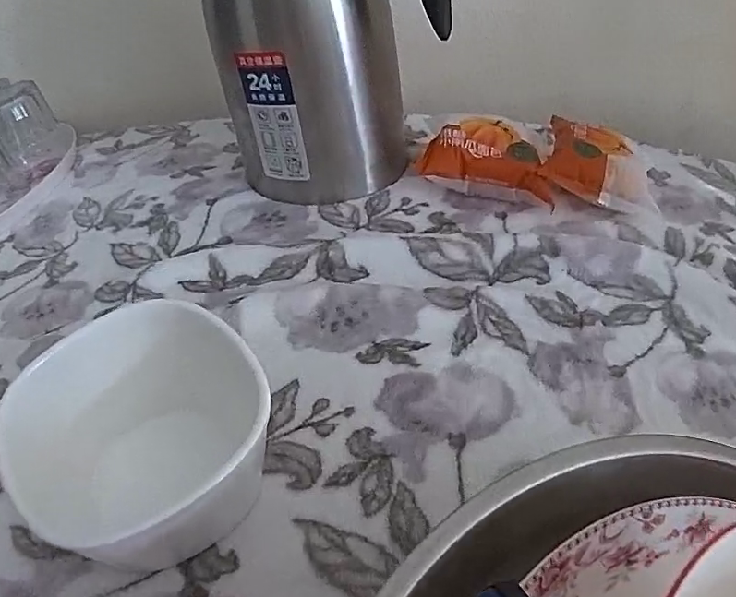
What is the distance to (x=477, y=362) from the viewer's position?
28.5 cm

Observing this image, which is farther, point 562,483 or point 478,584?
point 562,483

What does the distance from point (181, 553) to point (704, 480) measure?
0.672ft

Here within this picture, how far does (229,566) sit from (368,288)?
0.555 ft

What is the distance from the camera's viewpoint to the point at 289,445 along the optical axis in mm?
254

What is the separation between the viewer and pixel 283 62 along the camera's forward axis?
0.334 meters

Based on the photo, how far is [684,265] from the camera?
1.057 feet

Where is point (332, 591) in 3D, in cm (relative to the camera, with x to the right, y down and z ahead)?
(-1.0, 11.3, 20.1)

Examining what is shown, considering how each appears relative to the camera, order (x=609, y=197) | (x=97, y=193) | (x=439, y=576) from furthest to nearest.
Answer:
(x=97, y=193) > (x=609, y=197) > (x=439, y=576)

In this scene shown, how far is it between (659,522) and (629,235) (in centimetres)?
23.2

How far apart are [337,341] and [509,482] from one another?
0.468 feet

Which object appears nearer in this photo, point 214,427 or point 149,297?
point 214,427

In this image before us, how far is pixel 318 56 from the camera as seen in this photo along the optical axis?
0.336 m

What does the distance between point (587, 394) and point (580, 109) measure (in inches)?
12.99

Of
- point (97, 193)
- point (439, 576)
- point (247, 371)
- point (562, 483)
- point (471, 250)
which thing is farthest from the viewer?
point (97, 193)

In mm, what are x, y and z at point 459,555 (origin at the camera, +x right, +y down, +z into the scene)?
(31, 76, 159)

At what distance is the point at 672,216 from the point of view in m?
0.378

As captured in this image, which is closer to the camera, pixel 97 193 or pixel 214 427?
pixel 214 427

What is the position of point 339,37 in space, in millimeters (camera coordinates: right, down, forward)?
(-9, -167, 335)

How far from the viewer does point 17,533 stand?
0.217 m

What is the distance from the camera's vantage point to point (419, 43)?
48.1 cm

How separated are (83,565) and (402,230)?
10.69 inches

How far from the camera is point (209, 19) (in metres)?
0.340
